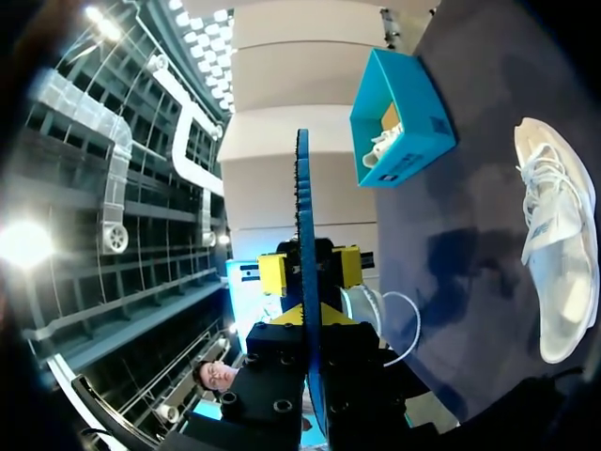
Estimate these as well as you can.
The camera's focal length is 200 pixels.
Q: Who's farther from the camera here, pixel <394, 92> or pixel <288, 122>?
A: pixel <288, 122>
Q: Need the farther of pixel <311, 70> and pixel <185, 104> from the camera.
A: pixel <185, 104>
Q: distance camera pixel <428, 200>
Give it in m. Number only.
A: 0.46
Q: Pixel <459, 122> and pixel <271, 108>: which is further from the camera?
A: pixel <271, 108>
Q: What's the spatial distance between pixel <394, 92> and pixel <185, 104>, in m? Number only.
A: 6.98
Q: How far off is pixel <428, 200> from pixel <459, 122>, in m? Number only.
A: 0.23
Q: Estimate the distance that separates pixel <271, 108> and pixel <288, 122>. Give it in m. Number only.
A: 0.35
